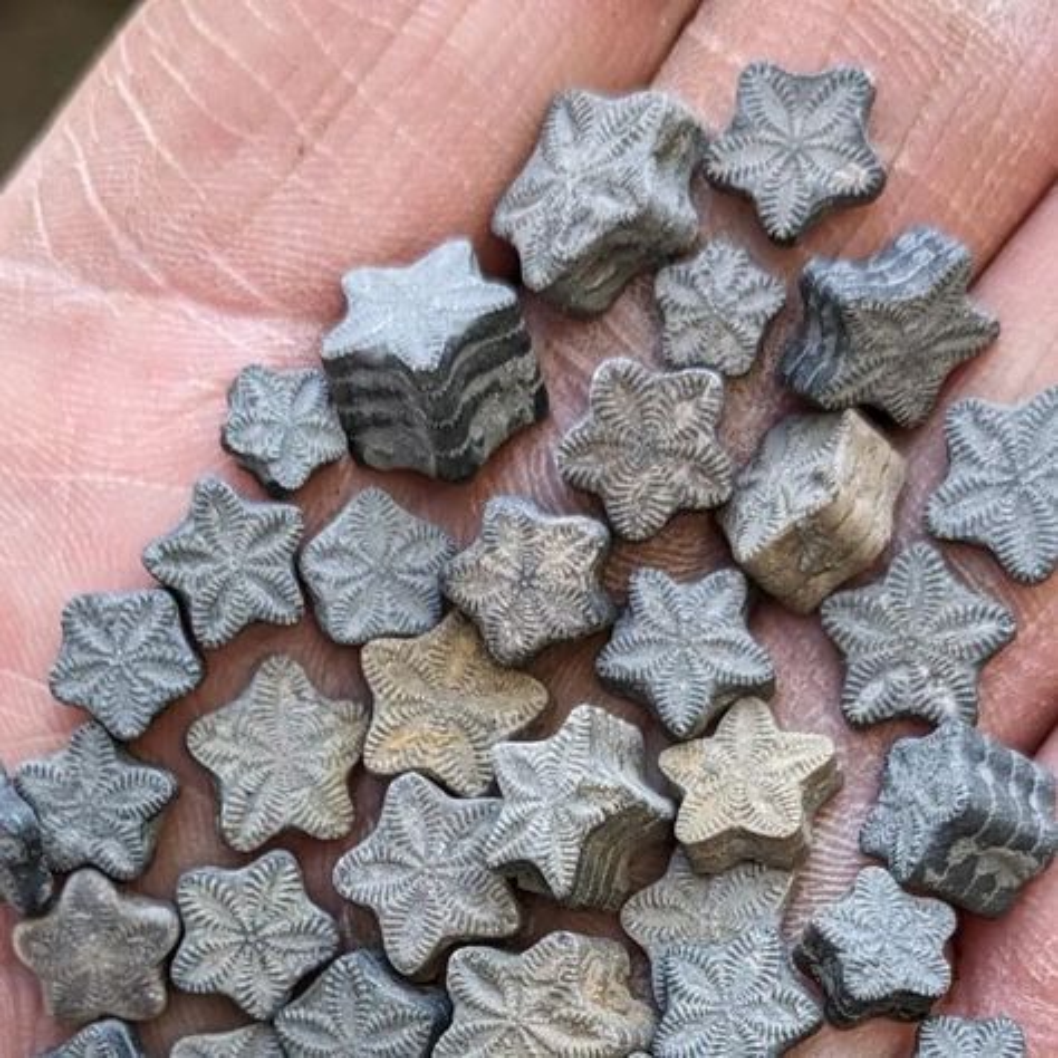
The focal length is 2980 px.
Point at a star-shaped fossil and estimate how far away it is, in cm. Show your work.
Pixel: (603, 195)
Opposite edges: (541, 293), (666, 97)
Size in the image = √((666 − 541)² + (293 − 97)²) = 232 px
True size ≈ 1.1 cm
Distance = focal length × true size / size in the image = 2980 × 1.1 / 232 = 14.1 cm
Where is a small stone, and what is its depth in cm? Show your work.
Pixel: (431, 364)
Opposite edges: (420, 257), (445, 478)
Size in the image = √((445 − 420)² + (478 − 257)²) = 222 px
True size ≈ 1.0 cm
Distance = focal length × true size / size in the image = 2980 × 1.0 / 222 = 13.4 cm
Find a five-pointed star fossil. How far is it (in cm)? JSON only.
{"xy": [887, 326], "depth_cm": 13.6}
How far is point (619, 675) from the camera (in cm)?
13.7
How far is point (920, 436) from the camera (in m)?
0.141
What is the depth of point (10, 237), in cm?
14.7
